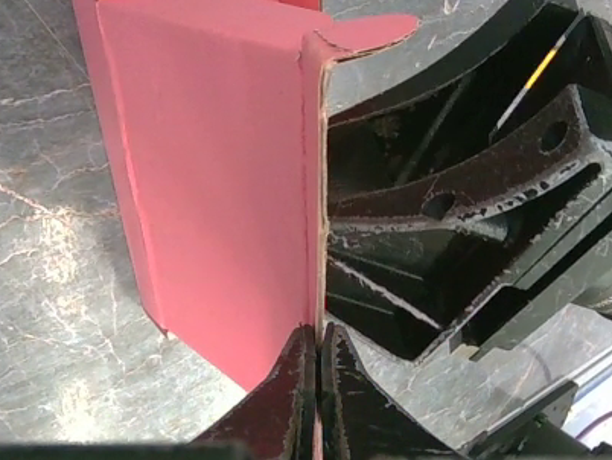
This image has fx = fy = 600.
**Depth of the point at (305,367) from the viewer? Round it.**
I'd estimate 11 cm.

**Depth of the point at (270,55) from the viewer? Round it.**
I'd estimate 12 cm.

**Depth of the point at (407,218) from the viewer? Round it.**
I'd estimate 16 cm.

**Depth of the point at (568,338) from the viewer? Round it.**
I'd estimate 61 cm.

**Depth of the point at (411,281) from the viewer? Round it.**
I'd estimate 18 cm.

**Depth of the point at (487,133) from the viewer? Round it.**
I'd estimate 19 cm.

